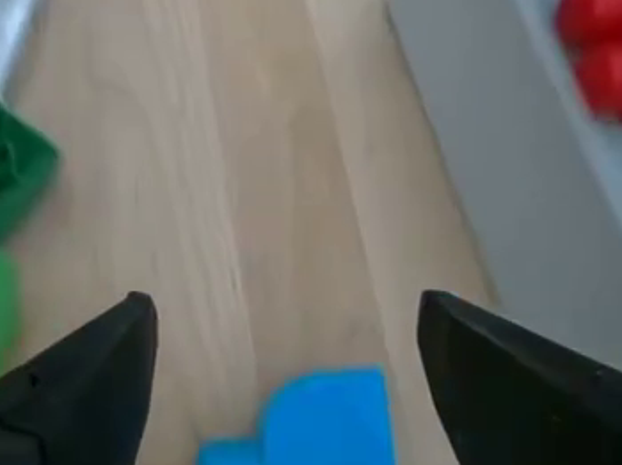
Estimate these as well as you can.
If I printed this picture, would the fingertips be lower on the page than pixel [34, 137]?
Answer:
Yes.
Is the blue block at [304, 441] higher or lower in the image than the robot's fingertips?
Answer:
In the image, the blue block at [304, 441] appears lower than the robot's fingertips.
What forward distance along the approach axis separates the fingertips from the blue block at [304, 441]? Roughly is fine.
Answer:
It's 0.03 metres.
